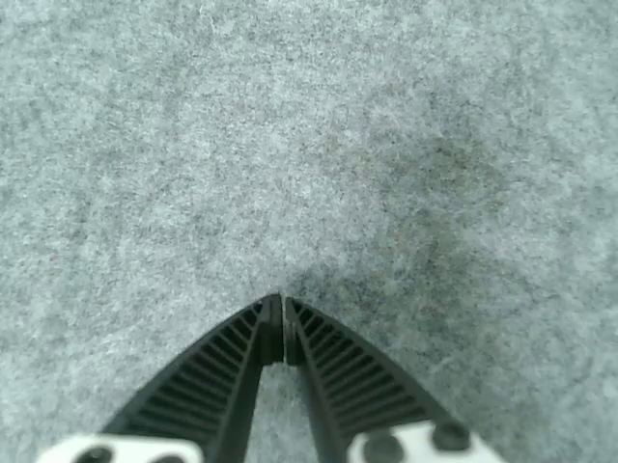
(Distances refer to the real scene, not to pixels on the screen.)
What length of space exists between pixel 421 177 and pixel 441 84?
0.115 ft

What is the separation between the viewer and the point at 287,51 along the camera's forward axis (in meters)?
0.156

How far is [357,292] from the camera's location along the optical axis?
0.156m

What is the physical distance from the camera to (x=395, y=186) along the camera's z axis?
0.159m

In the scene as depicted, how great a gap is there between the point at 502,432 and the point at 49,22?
214 millimetres

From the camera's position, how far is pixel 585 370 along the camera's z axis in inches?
6.36

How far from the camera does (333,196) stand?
15.7 centimetres

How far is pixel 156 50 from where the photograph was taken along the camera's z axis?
154 millimetres

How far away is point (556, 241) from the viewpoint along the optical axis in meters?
0.162

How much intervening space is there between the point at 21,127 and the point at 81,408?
0.096 m

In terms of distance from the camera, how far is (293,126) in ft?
0.514

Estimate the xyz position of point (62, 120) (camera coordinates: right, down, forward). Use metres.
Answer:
(-0.081, -0.036, 0.151)

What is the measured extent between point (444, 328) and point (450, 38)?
105 millimetres

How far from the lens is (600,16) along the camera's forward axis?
6.59 inches

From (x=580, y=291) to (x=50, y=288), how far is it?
0.187 meters

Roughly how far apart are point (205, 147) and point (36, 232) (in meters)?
0.063

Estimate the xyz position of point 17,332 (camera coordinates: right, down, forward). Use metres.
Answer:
(-0.094, 0.035, 0.147)

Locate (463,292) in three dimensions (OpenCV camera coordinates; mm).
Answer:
(58, 24, 158)
